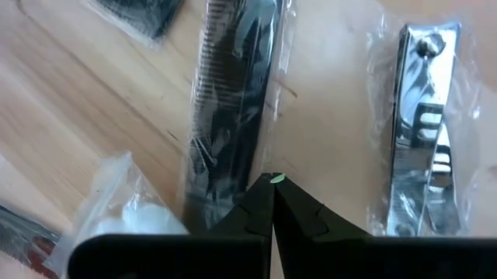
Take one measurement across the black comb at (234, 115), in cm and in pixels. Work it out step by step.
Actual size: about 3.0 cm
Edges: (194, 109), (261, 119)
Size in pixels = sqrt((261 - 194)^2 + (119 - 109)^2) = 68 px
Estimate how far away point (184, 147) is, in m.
0.114
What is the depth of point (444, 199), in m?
0.093
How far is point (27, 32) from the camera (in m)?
0.124
